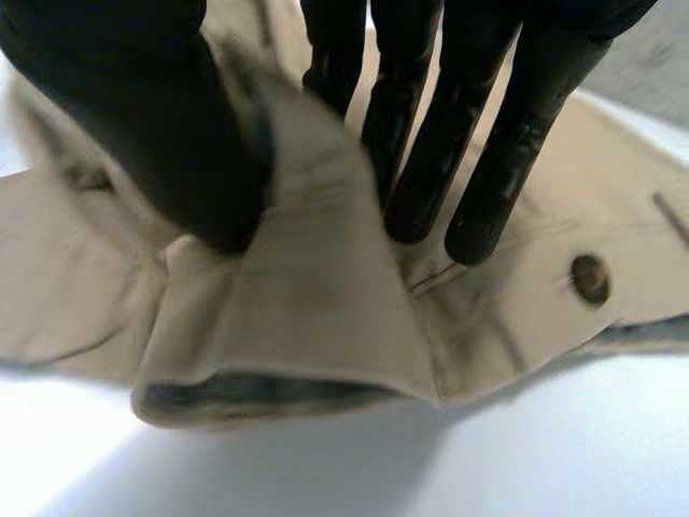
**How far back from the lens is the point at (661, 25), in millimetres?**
~570 millimetres

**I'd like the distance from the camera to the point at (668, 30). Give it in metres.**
~0.57 metres

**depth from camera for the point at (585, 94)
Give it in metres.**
~0.64 metres

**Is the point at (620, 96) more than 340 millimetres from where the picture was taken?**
yep

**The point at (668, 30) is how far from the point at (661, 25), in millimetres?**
~11 millimetres

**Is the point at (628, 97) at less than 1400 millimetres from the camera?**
yep

